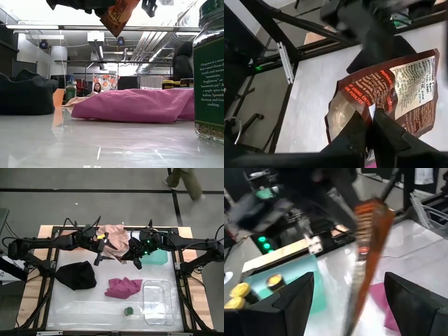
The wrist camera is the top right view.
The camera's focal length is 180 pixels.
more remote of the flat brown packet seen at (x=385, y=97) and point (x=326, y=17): point (x=326, y=17)
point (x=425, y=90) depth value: 138 millimetres
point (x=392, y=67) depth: 115 millimetres
